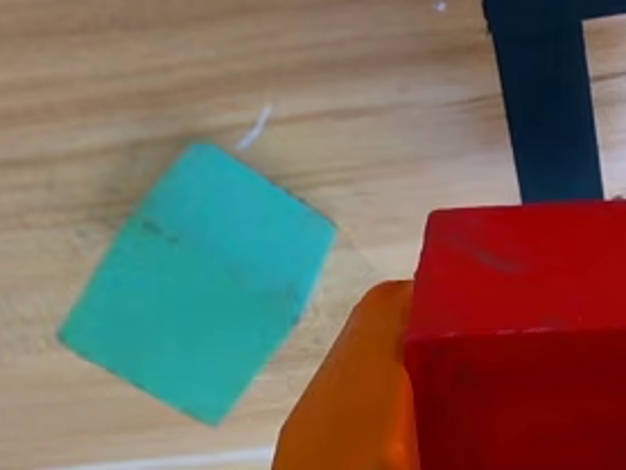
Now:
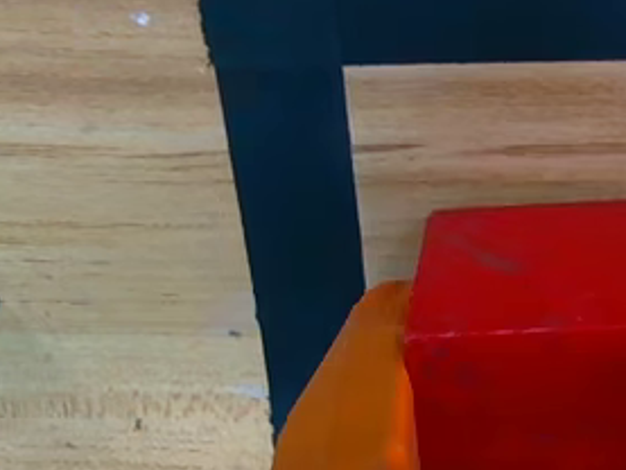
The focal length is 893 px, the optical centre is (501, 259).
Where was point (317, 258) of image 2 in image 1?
[566, 165]
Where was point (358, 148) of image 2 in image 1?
[596, 79]
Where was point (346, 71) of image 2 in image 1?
[585, 24]
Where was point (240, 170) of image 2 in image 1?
[510, 106]
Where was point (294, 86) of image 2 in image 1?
[548, 40]
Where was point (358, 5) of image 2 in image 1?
out of view
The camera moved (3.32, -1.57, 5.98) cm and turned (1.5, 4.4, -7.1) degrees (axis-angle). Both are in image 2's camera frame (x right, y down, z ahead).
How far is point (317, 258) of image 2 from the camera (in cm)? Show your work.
In image 1: (566, 165)
Lens distortion: small
With the camera's turn undone = (566, 165) rotated by (-1.5, -4.4, 7.1) degrees = (507, 193)
Shift in x = 507 - 317 = 190 px
Pixels from centre = 507 - 501 = 6 px
Depth = (focal length · move right - pixels from centre · move ahead) / shift = (893 · 3.32 - 6 · 5.98) / 190 = (2964.76 - 35.88) / 190 = 2928.88 / 190 = 15.4 cm
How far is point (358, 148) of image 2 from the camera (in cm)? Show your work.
In image 1: (596, 79)
Lens distortion: small
With the camera's turn undone = (596, 79) rotated by (-1.5, -4.4, 7.1) degrees = (547, 113)
Shift in x = 547 - 358 = 189 px
Pixels from centre = 547 - 501 = 46 px
Depth = (focal length · move right - pixels from centre · move ahead) / shift = (893 · 3.32 - 46 · 5.98) / 189 = (2964.76 - 275.08) / 189 = 2689.68 / 189 = 14.2 cm
